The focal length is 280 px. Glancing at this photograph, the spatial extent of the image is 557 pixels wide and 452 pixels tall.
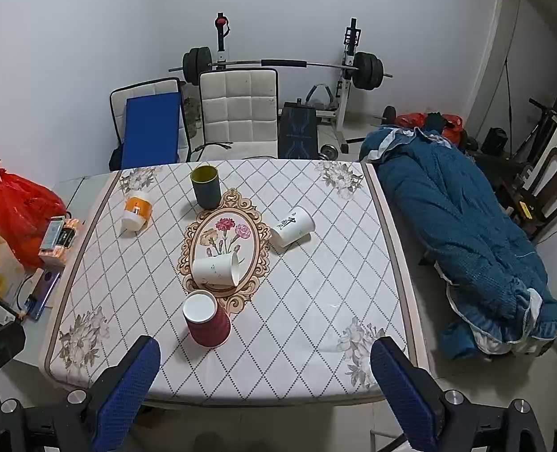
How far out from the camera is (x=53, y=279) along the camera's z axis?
0.557 m

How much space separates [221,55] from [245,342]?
2.104 metres

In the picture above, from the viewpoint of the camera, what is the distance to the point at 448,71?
2.036 meters

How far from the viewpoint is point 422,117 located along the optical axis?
219.9cm

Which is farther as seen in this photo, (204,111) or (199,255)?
(204,111)

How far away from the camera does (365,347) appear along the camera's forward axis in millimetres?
505

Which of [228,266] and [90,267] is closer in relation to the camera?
[228,266]

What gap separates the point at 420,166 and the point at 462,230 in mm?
582

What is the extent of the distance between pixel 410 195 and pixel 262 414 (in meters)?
1.361

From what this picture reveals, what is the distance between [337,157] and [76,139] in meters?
1.811

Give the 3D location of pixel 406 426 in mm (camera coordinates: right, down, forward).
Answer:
(52, 75, 76)

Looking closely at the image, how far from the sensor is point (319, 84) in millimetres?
2253

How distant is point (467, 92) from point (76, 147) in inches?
131.10

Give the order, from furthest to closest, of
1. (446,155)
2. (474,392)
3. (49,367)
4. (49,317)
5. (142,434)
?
(446,155)
(474,392)
(142,434)
(49,317)
(49,367)

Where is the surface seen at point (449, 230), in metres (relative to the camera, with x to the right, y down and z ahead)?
(0.849, -0.004, 1.182)

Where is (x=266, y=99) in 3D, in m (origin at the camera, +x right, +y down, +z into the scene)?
(-0.053, -0.664, 1.333)

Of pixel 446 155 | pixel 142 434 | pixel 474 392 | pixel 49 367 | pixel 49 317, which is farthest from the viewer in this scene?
pixel 446 155

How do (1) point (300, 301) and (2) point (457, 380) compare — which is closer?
(1) point (300, 301)

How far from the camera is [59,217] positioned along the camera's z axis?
2.013 ft

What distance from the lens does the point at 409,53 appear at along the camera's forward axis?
1963mm

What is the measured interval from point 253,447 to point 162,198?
1.037 meters

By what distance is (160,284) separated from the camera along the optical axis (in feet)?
1.903

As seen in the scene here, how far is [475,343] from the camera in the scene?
89.3 centimetres
